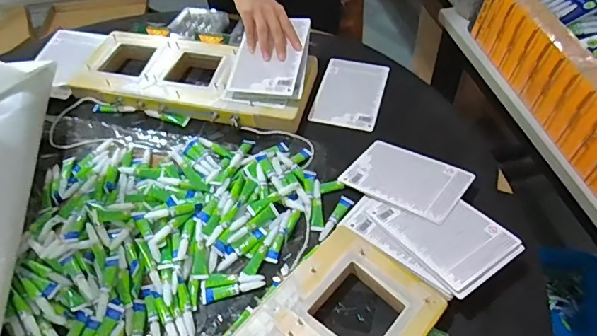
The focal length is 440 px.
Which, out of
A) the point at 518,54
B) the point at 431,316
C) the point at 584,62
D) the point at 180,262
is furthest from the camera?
the point at 518,54

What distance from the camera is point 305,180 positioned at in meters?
0.675

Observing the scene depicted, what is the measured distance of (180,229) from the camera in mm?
624

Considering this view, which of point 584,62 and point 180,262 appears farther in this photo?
point 584,62

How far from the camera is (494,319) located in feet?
1.835

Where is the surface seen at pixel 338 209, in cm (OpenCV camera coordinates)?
(5.9, 6.0, 64.6)

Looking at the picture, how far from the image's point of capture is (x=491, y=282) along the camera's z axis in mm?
571

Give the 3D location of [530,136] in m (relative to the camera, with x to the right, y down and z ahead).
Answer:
(0.397, -0.053, 0.747)

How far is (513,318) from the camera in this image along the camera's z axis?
0.561 metres

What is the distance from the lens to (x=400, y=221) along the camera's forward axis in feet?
1.957

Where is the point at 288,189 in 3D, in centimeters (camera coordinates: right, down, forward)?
(-1.4, 3.3, 66.1)

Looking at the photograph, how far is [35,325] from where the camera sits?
55.5cm

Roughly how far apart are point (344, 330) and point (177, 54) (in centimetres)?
58.1

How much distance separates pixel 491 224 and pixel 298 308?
0.271 meters

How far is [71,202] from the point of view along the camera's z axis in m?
0.670

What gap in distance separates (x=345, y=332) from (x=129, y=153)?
0.440m

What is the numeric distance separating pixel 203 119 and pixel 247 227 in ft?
0.794

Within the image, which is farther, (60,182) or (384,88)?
(384,88)

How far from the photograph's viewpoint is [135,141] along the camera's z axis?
0.743 meters

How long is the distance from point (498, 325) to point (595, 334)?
968 millimetres

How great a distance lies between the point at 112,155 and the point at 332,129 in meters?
0.362

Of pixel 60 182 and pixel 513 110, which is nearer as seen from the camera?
pixel 60 182

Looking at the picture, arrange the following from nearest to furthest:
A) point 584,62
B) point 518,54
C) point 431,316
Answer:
point 431,316
point 584,62
point 518,54
